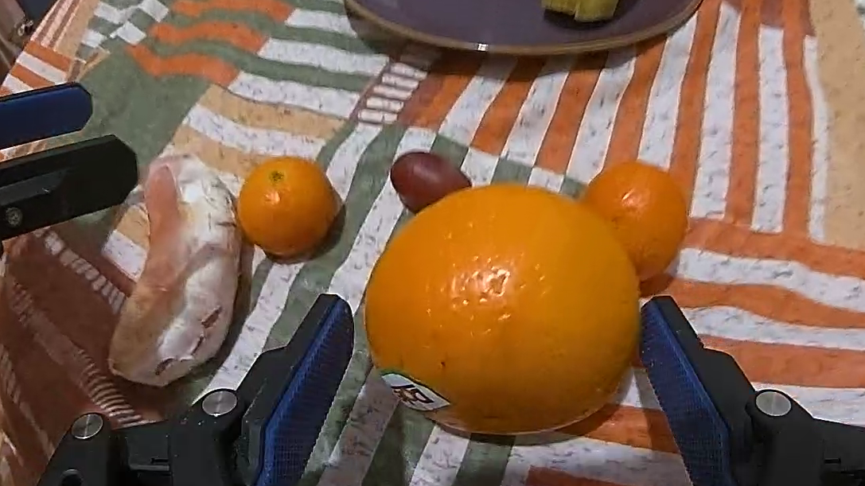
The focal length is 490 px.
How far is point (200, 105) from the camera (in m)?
0.204
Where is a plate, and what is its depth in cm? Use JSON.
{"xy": [465, 6], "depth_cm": 22.0}
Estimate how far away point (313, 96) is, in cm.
20.1
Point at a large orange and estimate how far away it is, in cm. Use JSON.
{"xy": [504, 297], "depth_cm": 9.6}
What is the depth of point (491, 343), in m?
0.095
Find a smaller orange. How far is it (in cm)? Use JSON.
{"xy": [288, 204], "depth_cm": 14.6}
